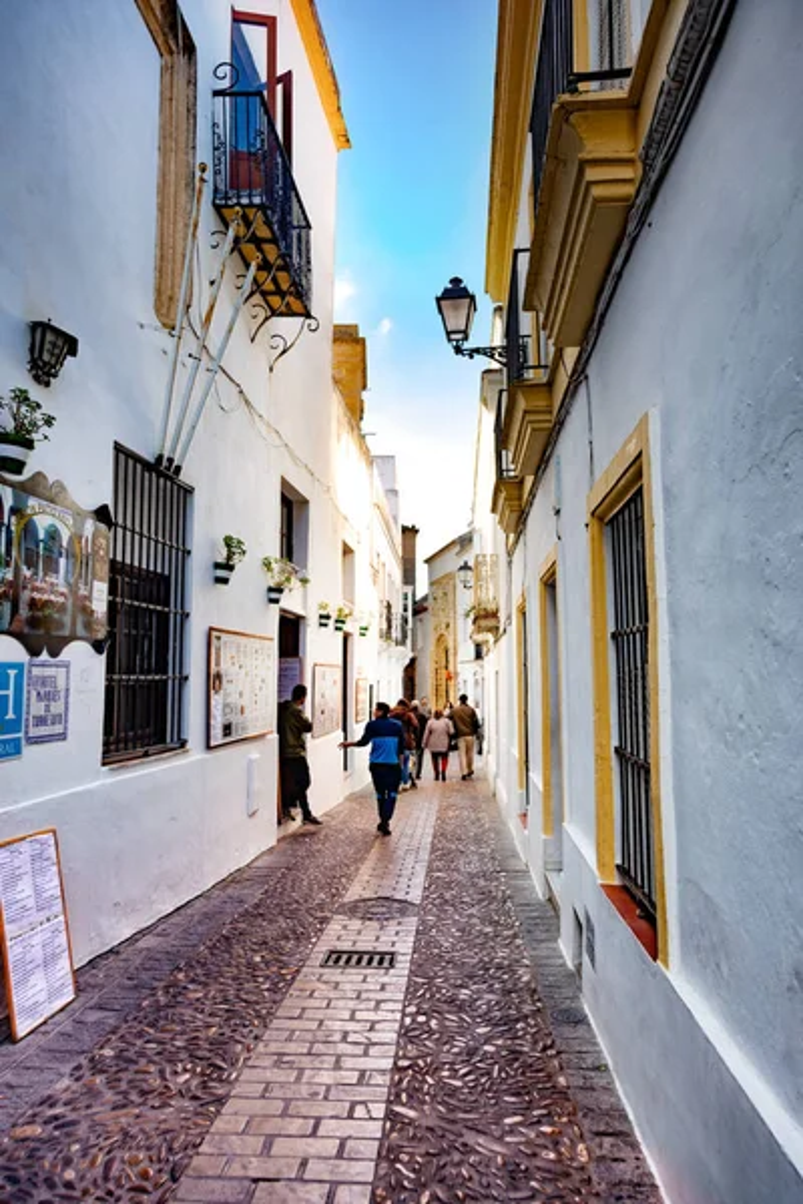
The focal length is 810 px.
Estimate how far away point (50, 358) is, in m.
4.453
